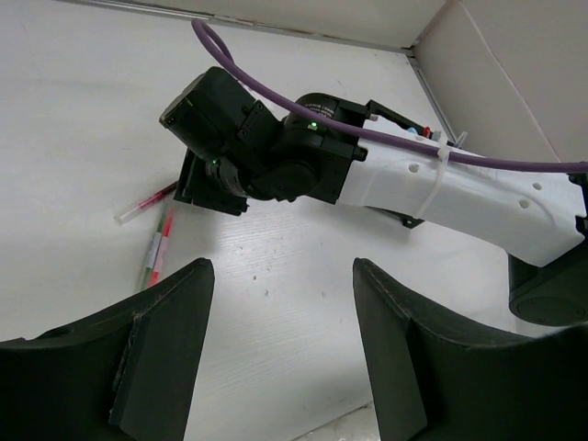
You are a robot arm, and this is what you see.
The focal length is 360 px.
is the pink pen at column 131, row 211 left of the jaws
Yes.
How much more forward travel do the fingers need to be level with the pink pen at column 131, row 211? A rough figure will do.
Around 9in.
